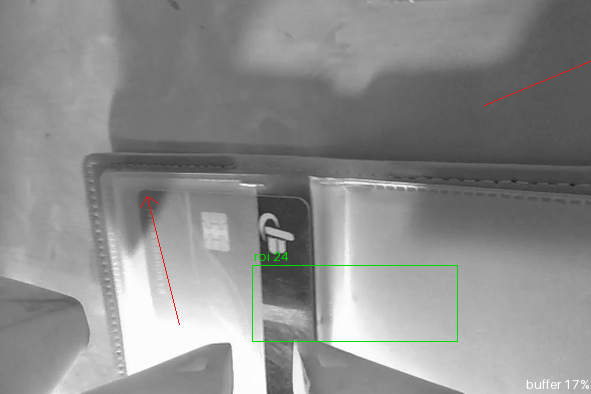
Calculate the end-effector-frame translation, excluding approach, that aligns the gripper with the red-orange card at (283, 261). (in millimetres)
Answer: right 5 mm; up 13 mm
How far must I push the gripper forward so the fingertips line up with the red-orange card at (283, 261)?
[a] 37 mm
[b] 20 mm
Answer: b
